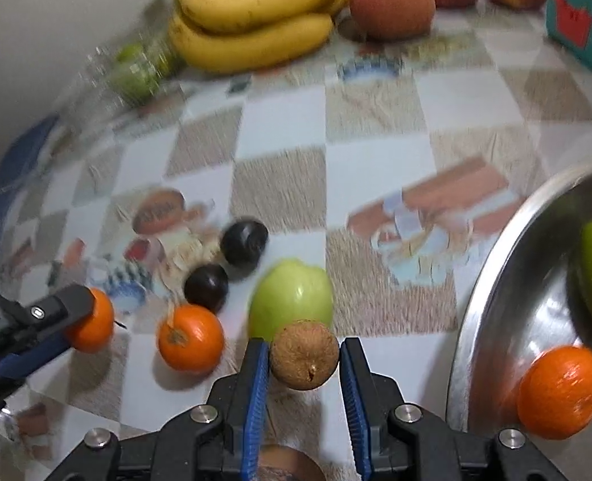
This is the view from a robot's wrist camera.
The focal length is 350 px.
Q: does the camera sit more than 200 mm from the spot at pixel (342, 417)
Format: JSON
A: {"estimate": false}
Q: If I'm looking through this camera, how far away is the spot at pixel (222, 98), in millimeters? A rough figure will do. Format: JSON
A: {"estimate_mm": 284}
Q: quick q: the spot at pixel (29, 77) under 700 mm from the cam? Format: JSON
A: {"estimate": true}
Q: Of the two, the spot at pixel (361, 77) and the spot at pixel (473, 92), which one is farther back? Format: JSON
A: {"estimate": "spot at pixel (361, 77)"}
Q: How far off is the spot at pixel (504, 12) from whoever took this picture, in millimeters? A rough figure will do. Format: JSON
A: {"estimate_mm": 235}
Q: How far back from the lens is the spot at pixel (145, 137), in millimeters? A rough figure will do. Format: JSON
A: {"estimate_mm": 301}
